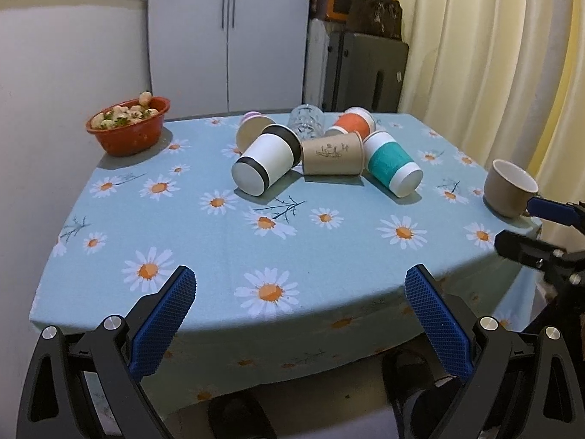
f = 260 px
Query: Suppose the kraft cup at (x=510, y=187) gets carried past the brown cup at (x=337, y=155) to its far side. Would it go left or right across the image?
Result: left
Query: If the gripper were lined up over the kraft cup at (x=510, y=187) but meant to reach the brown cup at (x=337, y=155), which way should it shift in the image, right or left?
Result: left
